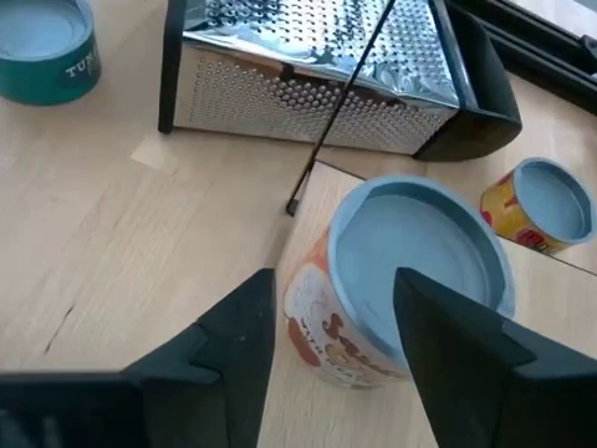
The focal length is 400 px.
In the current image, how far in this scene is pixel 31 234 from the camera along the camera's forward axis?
19.6 cm

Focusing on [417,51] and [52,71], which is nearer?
[52,71]

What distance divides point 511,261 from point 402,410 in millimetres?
101

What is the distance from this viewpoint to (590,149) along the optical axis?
0.35 metres

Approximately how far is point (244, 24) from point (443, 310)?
0.17 meters

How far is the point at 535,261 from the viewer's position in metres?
0.21

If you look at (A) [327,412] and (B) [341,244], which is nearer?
(B) [341,244]

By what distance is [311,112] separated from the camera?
0.767 feet

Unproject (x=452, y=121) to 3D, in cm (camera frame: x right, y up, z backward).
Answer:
(9.6, 6.4, -25.1)

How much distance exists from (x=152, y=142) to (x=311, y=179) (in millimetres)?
102

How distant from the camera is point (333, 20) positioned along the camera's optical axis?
227mm

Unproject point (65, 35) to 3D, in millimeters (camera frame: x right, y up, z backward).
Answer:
(-127, 103, -218)

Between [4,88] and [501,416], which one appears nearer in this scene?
[501,416]

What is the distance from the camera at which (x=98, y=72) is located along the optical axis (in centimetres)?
24.2

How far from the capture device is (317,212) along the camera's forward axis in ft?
0.63

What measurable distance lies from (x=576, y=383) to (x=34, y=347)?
0.653ft

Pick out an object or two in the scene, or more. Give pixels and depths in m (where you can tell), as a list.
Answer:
- orange-labelled can (417, 270)
- shelf (552, 316): 0.201 m

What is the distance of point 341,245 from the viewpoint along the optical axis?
5.04 inches
